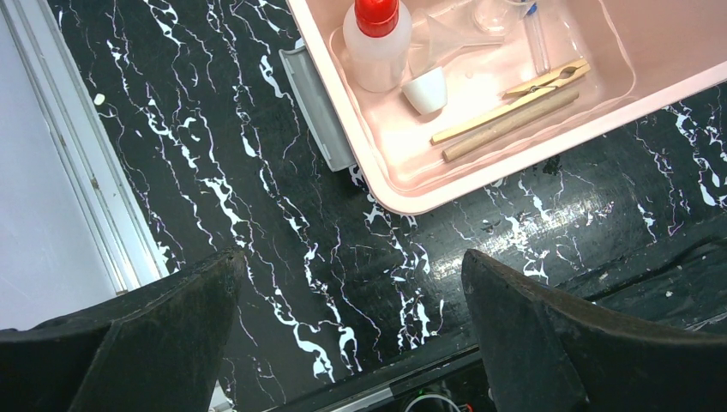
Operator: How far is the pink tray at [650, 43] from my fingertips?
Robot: 34.8 cm
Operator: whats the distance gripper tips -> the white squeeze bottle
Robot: 20.5 cm
